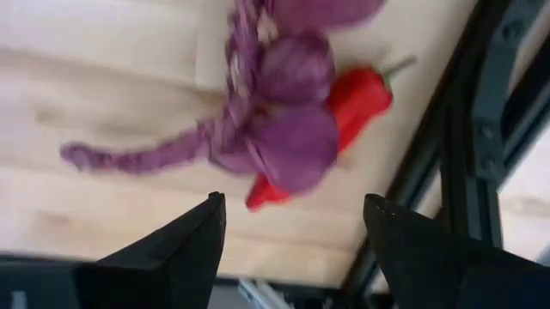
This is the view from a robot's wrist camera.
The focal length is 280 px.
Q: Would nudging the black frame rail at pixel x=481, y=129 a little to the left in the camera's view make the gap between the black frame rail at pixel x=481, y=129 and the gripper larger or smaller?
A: smaller
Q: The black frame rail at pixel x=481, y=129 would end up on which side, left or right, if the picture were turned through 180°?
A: left
